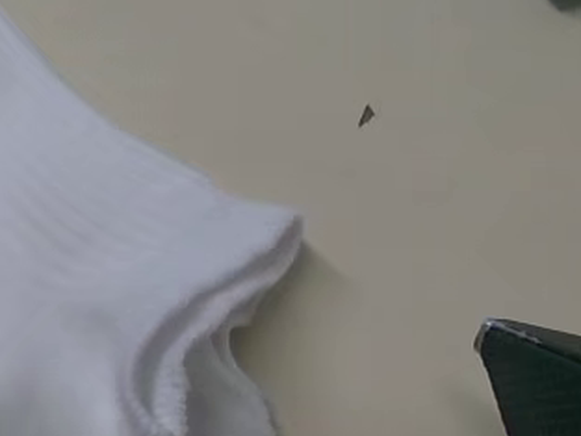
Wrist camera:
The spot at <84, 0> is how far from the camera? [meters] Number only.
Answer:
0.209
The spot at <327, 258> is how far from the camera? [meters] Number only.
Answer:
0.158
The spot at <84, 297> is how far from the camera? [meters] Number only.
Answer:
0.138
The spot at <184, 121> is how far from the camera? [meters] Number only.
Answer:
0.182
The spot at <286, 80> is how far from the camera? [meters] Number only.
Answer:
0.189
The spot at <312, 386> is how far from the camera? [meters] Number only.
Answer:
0.141
